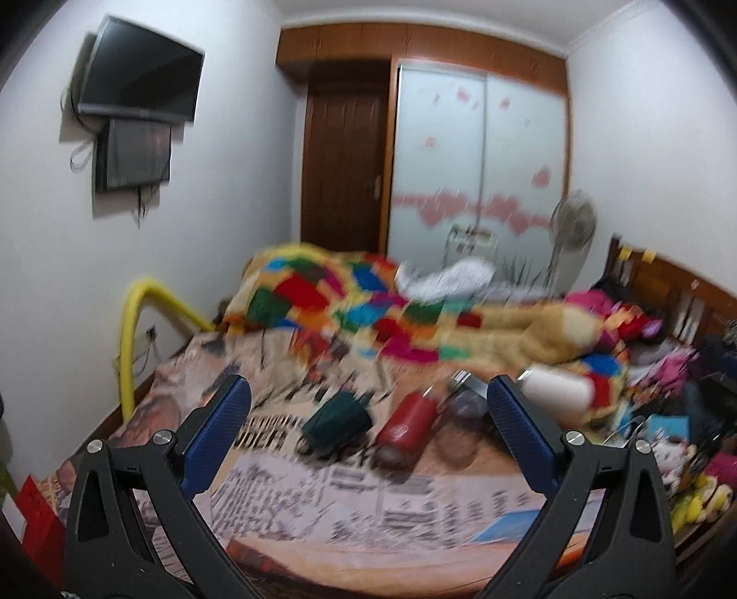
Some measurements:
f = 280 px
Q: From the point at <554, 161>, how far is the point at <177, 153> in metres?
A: around 2.66 metres
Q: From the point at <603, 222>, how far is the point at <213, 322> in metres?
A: around 2.73 metres
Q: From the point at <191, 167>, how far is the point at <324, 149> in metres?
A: around 1.68 metres
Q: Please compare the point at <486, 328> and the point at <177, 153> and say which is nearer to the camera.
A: the point at <486, 328>
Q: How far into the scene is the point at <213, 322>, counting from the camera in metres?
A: around 1.65 metres
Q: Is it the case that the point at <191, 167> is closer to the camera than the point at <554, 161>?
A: yes
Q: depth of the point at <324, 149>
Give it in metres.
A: around 2.60 metres
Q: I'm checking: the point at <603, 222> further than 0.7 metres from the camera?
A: yes
